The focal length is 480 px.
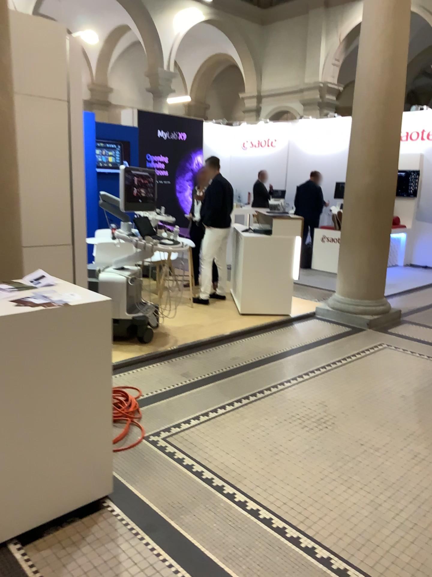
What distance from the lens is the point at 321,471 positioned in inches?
102

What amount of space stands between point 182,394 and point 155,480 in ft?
3.45

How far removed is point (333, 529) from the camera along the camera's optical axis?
216 centimetres

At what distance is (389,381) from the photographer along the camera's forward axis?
383 cm

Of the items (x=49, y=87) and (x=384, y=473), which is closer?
(x=384, y=473)

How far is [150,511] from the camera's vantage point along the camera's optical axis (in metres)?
2.23

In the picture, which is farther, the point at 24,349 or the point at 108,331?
the point at 108,331

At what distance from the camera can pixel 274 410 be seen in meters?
3.29

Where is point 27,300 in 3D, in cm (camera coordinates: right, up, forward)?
(-81, -6, 206)

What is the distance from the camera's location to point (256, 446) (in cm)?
282

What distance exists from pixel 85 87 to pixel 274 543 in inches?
124

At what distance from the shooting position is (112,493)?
235 centimetres

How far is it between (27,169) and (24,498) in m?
2.06

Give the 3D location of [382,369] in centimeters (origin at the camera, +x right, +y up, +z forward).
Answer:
(140, -70, 407)

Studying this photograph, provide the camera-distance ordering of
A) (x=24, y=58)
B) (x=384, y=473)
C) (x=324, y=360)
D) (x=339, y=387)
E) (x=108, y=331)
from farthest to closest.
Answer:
(x=324, y=360) > (x=339, y=387) > (x=24, y=58) > (x=384, y=473) > (x=108, y=331)

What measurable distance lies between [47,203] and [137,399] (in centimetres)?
150

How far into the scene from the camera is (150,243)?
4574 millimetres

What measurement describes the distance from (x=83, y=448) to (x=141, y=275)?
261 cm

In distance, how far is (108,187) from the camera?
4059mm

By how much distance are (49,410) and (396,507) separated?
1.70m

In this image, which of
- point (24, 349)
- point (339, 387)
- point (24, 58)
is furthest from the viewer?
point (339, 387)

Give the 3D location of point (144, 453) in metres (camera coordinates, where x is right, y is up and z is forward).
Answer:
(-0.41, -0.94, 2.71)

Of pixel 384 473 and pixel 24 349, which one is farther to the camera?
pixel 384 473
